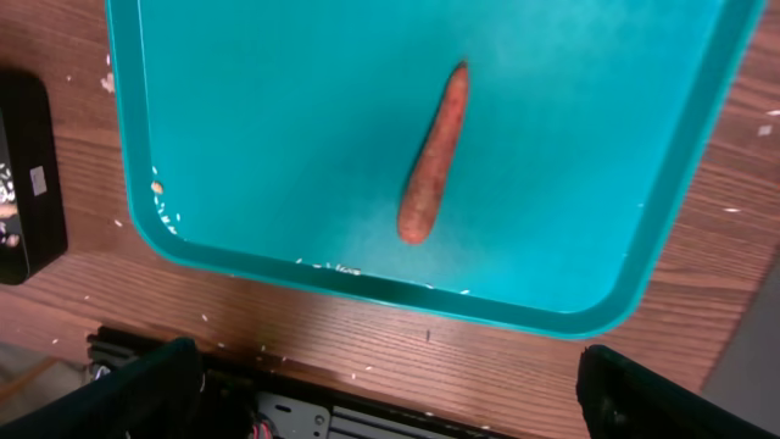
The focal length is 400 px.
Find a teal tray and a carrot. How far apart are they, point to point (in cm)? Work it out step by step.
Teal tray: at (280, 92), depth: about 28.8 cm
Carrot: at (421, 203), depth: about 27.4 cm
Offset across the image: about 13.0 cm
Depth offset = 28.8 - 27.4 = 1.4 cm
Distance = sqrt(offset across the image^2 + depth offset^2) = sqrt(13.0^2 + 1.4^2) = 13.1 cm
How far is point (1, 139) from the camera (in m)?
0.29
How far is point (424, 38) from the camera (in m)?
0.26
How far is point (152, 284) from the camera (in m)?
0.37
